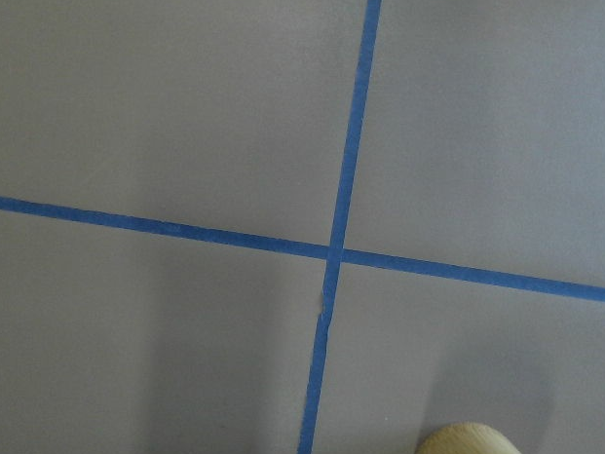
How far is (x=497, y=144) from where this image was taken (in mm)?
322

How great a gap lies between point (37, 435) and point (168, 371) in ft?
0.36

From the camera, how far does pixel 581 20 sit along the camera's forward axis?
0.32m

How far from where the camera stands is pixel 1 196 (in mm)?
339

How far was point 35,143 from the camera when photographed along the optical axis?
13.29 inches

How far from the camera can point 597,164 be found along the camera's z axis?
12.56 inches

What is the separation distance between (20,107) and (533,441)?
0.45 meters

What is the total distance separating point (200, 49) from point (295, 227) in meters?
0.15

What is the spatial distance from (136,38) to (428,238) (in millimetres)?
260

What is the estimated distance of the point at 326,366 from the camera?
0.33 metres

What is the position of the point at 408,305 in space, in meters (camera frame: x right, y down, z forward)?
(0.077, 0.057, 0.326)

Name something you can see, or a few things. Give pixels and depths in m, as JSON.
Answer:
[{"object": "tan wooden cup", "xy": [467, 444], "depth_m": 0.305}]

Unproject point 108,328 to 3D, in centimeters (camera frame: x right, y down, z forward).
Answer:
(-14.4, 7.5, 33.6)

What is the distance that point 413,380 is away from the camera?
326 mm

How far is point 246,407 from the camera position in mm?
331
